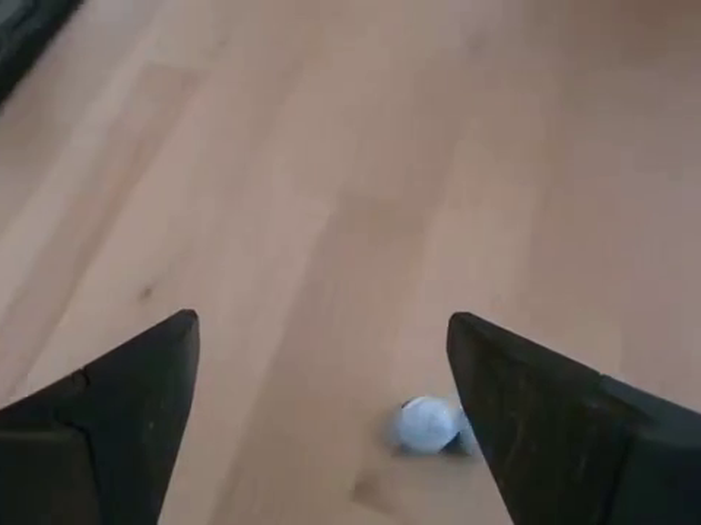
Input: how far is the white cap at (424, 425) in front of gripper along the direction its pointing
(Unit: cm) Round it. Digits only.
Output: 3
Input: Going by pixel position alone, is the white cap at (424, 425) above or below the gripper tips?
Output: below
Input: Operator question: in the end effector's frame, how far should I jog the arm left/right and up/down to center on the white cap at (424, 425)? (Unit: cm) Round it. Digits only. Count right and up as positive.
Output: 3, -5
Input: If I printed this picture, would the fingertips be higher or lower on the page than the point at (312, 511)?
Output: higher
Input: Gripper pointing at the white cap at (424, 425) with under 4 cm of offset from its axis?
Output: no
